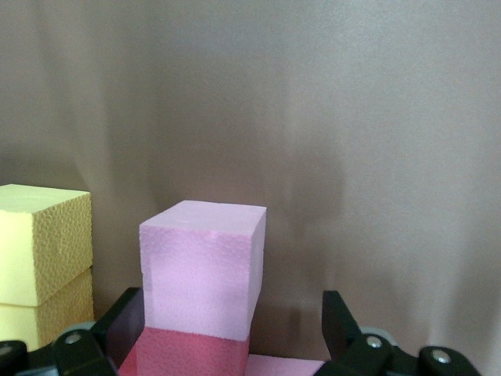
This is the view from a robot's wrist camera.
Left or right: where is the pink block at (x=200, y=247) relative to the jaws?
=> Left, that's it.
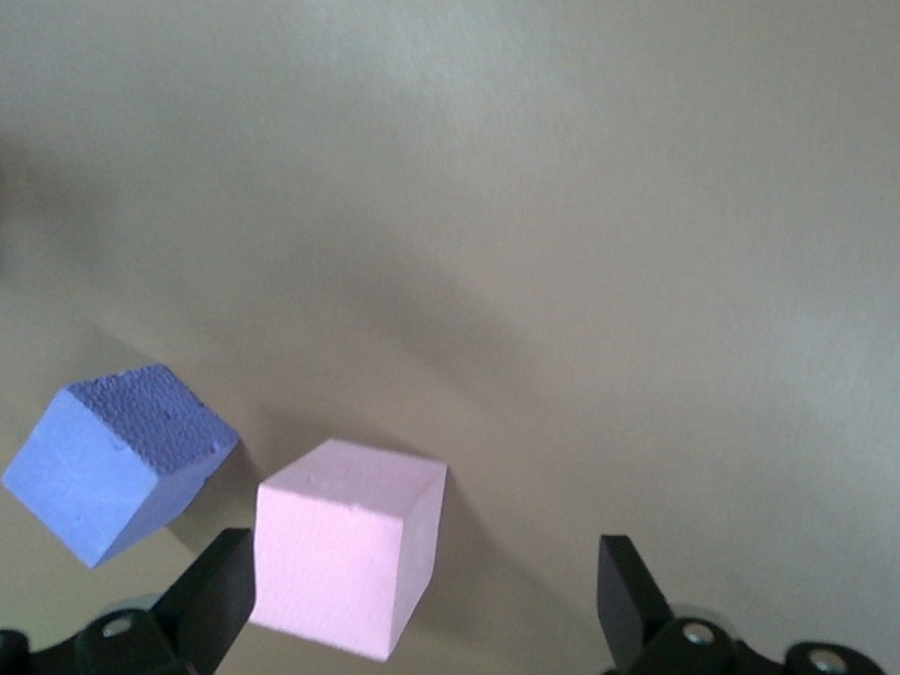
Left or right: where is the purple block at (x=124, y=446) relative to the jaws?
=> Left, that's it.
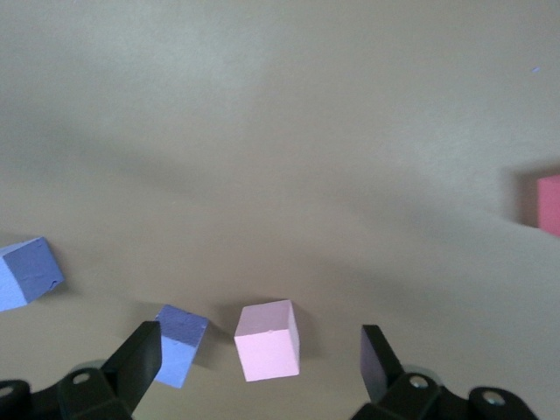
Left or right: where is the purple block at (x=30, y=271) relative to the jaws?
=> Left, that's it.
